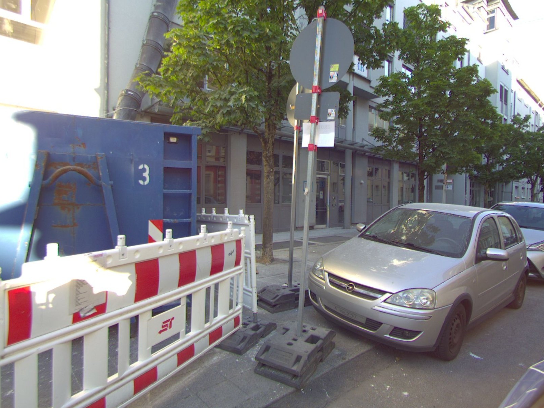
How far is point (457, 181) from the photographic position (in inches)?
1113

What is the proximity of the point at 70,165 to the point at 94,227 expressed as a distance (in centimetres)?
60

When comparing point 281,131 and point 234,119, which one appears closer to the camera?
point 234,119

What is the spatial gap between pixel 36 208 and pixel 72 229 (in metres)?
0.37

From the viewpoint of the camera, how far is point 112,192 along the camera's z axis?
125 inches

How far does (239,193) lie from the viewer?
454 inches

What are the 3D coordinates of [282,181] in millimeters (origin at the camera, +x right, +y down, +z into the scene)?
(438, -943, 14384)

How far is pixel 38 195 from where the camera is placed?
2.88 m

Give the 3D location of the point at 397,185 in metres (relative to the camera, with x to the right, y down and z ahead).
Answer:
(7.10, -1.00, 19.15)

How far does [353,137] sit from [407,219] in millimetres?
10908

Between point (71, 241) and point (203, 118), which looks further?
point (203, 118)

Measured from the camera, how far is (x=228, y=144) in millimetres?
11301

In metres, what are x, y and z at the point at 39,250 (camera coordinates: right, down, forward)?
(-2.09, 0.40, 3.02)

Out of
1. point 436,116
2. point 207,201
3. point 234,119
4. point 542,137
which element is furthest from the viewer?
point 542,137

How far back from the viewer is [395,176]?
62.3 ft

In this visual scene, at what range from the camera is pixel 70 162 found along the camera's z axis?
10.1 ft

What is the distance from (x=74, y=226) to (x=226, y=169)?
27.0ft

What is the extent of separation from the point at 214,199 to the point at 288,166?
428 cm

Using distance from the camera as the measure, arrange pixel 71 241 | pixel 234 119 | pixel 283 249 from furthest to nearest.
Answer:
pixel 283 249
pixel 234 119
pixel 71 241

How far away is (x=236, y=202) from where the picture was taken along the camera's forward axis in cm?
1145

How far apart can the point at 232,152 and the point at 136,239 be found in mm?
8324

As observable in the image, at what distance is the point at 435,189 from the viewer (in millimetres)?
25666

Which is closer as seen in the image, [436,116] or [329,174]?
[436,116]
